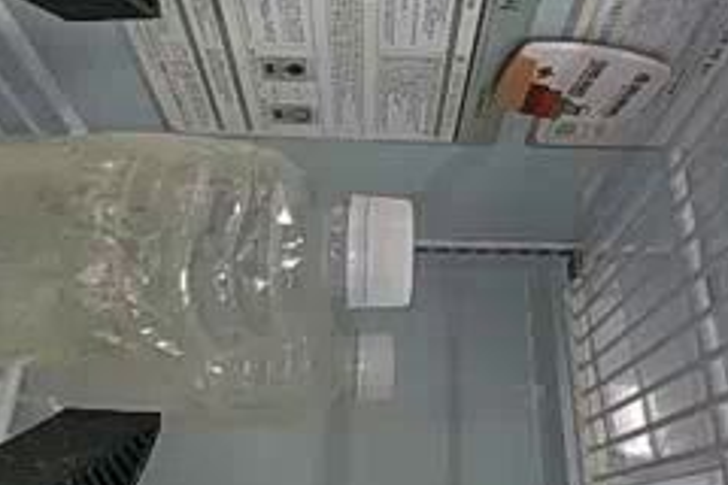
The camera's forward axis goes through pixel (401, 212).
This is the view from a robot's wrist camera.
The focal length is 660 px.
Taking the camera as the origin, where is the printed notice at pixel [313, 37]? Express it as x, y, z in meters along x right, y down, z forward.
(-0.035, -0.070, 0.265)
